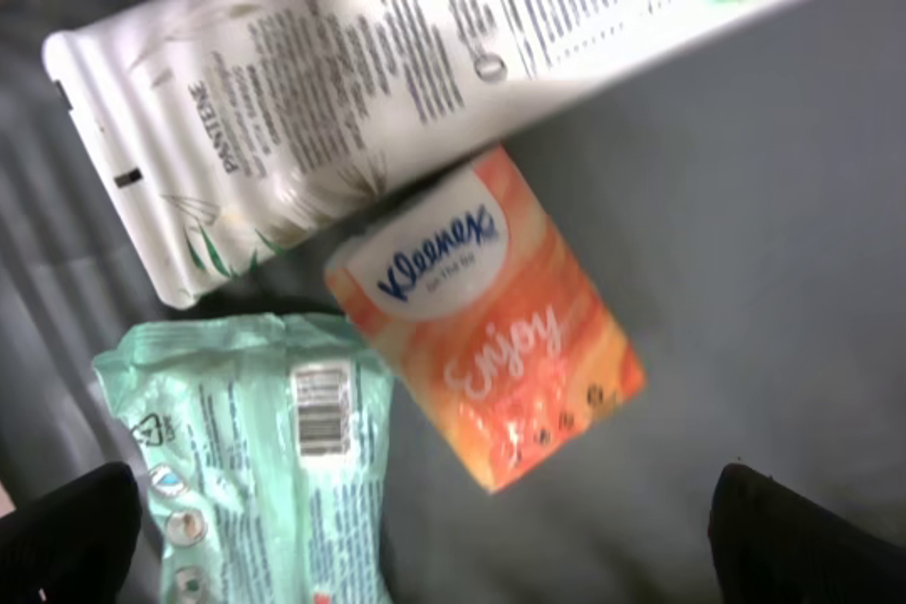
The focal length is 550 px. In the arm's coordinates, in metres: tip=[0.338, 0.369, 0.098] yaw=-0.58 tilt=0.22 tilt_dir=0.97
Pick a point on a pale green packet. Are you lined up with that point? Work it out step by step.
Pale green packet: pixel (250, 395)
Spot straight below the gripper: (413, 402)
Gap right in the image ≈ -0.044 m
Gap up in the image ≈ -0.002 m
Image right, in the arm's axes = (cos(yaw), sin(yaw)) = (cos(-0.58), sin(-0.58)) = (0.836, -0.548)
Image up, in the arm's axes = (-sin(yaw), cos(yaw)) = (0.548, 0.836)
Move = gap right × image right + gap up × image up = -0.044 × (0.836, -0.548) + (-0.002) × (0.548, 0.836) = (-0.038, 0.022) m
Goal = tip + move = (0.338, 0.369) + (-0.038, 0.022) = (0.300, 0.391) m
Length of the move = √((-0.038)² + 0.022²) = 0.044 m
Lined up (within 0.02 m)? 0.044 ≥ 0.02, so no
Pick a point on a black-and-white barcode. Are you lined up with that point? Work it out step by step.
Black-and-white barcode: pixel (321, 380)
Spot straight below the gripper: (413, 402)
Gap right in the image ≈ -0.025 m
Gap up in the image ≈ 0.000 m
Image right, in the arm's axes = (cos(yaw), sin(yaw)) = (cos(-0.58), sin(-0.58)) = (0.836, -0.548)
Image up, in the arm's axes = (-sin(yaw), cos(yaw)) = (0.548, 0.836)
Move = gap right × image right + gap up × image up = -0.025 × (0.836, -0.548) + 0.000 × (0.548, 0.836) = (-0.021, 0.014) m
Goal = tip + move = (0.338, 0.369) + (-0.021, 0.014) = (0.317, 0.383) m
Length of the move = √((-0.021)² + 0.014²) = 0.025 m
Lined up (within 0.02 m)? 0.025 ≥ 0.02, so no
